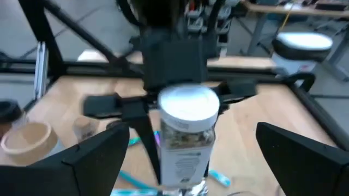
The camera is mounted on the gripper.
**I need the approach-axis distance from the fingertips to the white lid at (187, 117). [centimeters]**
1.3 cm

